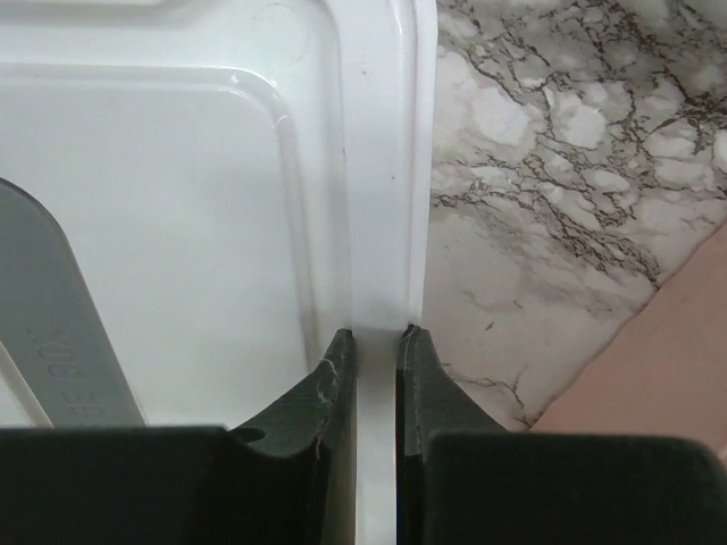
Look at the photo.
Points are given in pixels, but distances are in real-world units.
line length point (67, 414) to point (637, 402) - 0.209 m
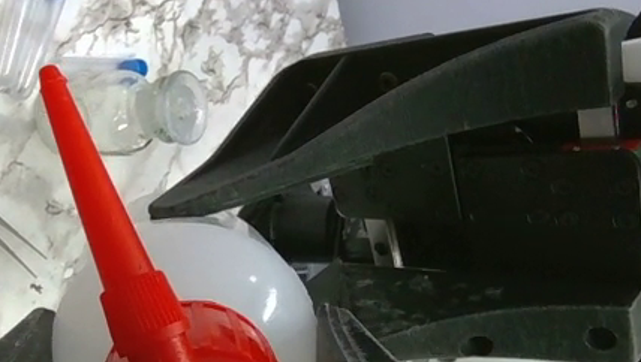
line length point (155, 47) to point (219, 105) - 0.090 m
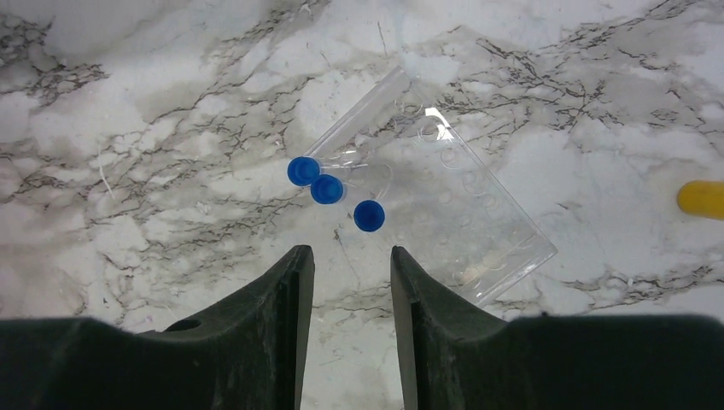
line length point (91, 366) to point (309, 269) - 0.102 m
